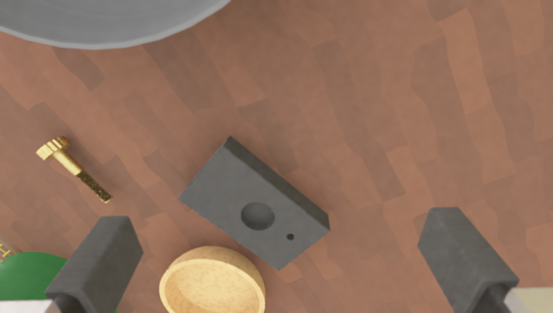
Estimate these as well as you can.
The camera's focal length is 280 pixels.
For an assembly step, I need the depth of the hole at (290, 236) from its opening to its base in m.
0.004
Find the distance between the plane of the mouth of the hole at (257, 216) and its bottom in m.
0.005
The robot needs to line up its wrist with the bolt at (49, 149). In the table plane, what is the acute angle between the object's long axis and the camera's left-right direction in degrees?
55
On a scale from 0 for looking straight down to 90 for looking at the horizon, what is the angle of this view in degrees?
25
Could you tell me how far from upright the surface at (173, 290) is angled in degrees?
15
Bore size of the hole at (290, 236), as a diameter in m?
0.004
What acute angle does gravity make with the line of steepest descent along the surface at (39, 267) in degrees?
0
